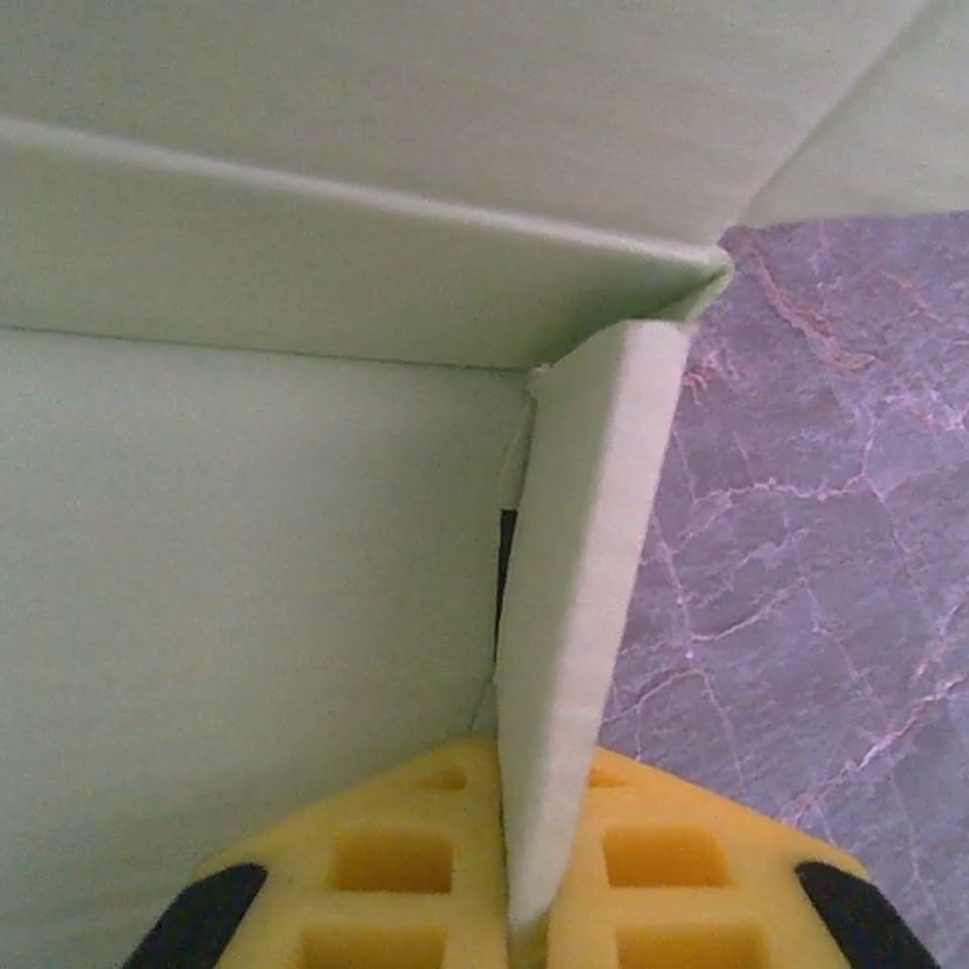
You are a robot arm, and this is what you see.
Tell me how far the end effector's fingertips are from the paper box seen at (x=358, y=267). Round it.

Approx. 6 cm.

